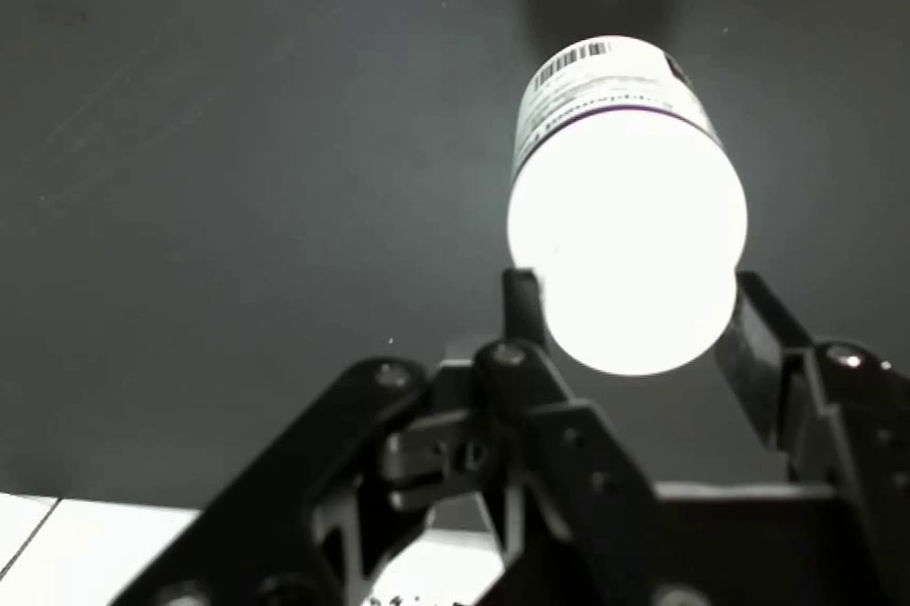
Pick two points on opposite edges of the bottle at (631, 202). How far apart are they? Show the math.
True size ~ 5.3 cm
Opposite edges: (513, 265), (726, 153)
Size in the image = sqrt((726 - 513)**2 + (265 - 153)**2) = 241 px
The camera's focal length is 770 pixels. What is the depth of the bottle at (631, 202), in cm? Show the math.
Depth = focal length * true size / size in the image = 770 * 5.3 / 241 = 16.9 cm
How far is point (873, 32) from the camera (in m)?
0.282
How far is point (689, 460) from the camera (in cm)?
39.4
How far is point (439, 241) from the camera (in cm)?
33.8
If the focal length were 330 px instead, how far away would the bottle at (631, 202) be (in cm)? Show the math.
Depth = focal length * true size / size in the image = 330 * 5.3 / 241 = 7.3 cm
